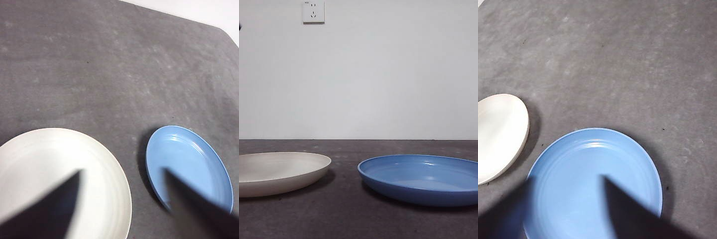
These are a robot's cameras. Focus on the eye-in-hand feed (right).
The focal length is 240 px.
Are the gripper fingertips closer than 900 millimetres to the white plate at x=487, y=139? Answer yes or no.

yes

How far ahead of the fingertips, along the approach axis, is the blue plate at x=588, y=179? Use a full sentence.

The approach-axis offset between the TCP and the blue plate at x=588, y=179 is 195 millimetres.

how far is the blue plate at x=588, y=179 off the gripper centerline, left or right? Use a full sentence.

The lateral offset of the blue plate at x=588, y=179 from the gripper fingertips is 33 millimetres right.

